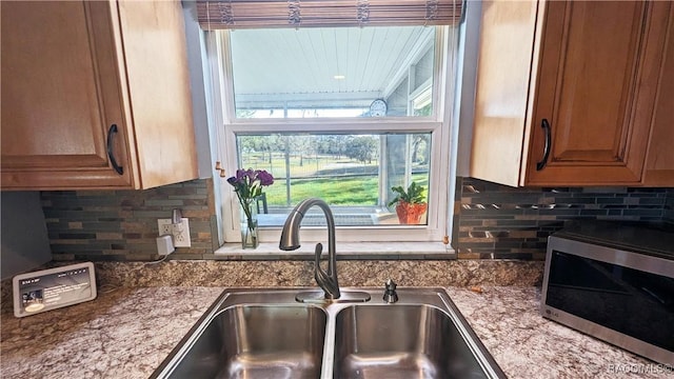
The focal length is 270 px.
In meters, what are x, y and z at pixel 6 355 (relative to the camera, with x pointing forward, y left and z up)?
(0.74, 0.92, -0.46)

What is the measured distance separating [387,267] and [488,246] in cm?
42

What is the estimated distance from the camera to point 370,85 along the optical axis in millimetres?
1192

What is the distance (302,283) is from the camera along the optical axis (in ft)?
3.62

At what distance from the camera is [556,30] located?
2.28 ft

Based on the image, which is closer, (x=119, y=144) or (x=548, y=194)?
(x=119, y=144)

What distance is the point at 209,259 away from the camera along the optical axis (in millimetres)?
1122

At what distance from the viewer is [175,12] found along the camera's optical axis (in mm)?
965

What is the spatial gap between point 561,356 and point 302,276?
0.84 meters

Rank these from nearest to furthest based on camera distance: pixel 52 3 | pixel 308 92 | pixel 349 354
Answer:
pixel 52 3 < pixel 349 354 < pixel 308 92

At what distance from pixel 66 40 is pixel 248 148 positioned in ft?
2.08

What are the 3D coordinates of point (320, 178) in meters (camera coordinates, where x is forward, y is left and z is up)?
(1.27, 0.08, 0.05)

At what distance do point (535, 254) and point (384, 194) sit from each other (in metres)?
0.66

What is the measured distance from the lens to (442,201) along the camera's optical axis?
3.91 ft

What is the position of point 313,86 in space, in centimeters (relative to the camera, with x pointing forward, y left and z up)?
(119, 11, 46)

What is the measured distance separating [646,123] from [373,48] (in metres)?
0.92

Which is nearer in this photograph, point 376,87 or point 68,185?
point 68,185

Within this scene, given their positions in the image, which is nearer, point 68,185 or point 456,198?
point 68,185

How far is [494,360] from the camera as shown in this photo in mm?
712

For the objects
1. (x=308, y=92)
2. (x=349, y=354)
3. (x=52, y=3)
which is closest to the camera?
(x=52, y=3)

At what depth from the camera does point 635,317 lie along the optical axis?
2.37 feet

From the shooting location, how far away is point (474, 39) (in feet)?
3.30

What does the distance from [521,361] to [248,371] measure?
34.7 inches
